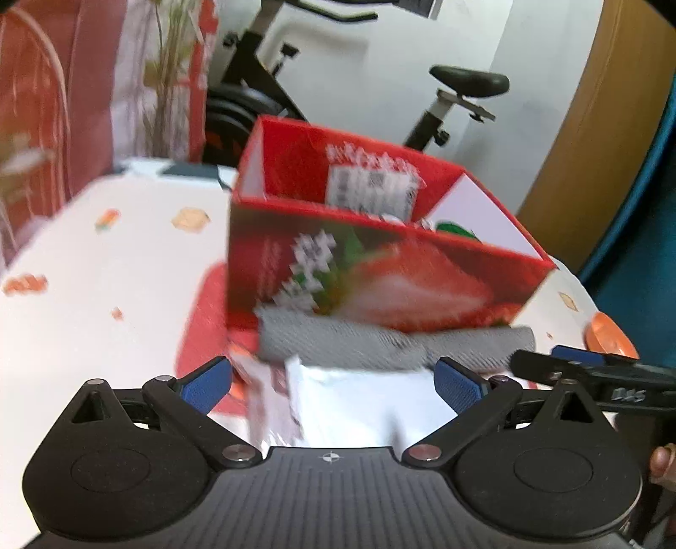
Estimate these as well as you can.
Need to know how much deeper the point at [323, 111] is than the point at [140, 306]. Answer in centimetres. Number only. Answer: 78
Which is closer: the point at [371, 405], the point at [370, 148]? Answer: point at [371, 405]
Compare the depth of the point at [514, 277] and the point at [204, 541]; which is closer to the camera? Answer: point at [204, 541]
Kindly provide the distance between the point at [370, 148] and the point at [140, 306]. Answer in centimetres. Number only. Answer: 33
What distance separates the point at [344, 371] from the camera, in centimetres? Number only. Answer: 23
